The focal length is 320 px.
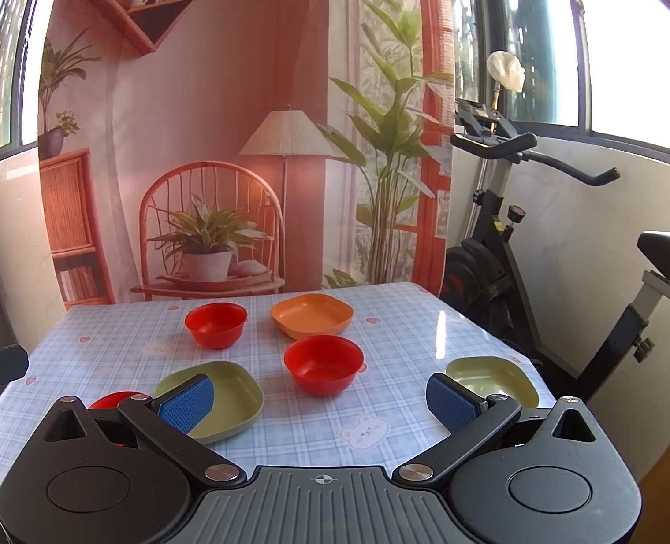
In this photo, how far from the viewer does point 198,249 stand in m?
0.89

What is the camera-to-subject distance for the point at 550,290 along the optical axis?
1041 millimetres

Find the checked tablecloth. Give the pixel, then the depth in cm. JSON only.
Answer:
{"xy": [405, 325], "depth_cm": 68.3}

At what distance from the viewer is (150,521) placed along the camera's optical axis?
35 mm

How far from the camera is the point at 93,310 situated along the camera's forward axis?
0.68 m

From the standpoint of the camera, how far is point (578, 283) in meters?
0.91

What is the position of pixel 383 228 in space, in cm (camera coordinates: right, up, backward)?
(14.7, 13.3, -99.3)

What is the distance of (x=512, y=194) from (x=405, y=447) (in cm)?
120.8

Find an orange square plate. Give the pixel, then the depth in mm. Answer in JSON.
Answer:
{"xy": [312, 320], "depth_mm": 680}

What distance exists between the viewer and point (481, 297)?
38.49 inches

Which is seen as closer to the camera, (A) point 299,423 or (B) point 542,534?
(B) point 542,534

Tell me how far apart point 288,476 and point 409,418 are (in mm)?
425

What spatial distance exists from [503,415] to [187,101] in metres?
0.92

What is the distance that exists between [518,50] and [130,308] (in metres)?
1.91

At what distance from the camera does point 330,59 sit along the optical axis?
2.523 feet

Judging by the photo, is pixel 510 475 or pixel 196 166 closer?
pixel 510 475

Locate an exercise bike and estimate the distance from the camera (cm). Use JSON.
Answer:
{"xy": [491, 235], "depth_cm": 98.4}

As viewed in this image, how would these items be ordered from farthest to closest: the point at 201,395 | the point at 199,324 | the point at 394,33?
the point at 394,33
the point at 199,324
the point at 201,395

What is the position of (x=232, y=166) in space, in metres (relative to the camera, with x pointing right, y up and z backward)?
(-0.269, 0.287, -0.823)

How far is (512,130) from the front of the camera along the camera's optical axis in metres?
0.95
